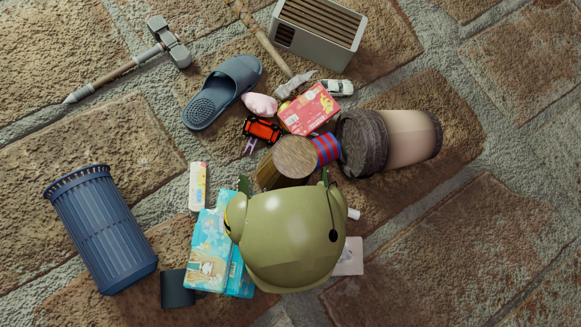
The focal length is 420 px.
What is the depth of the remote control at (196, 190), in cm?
99.1
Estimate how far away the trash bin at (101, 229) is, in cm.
87.3
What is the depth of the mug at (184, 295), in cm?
90.7
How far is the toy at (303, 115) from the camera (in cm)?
107.3
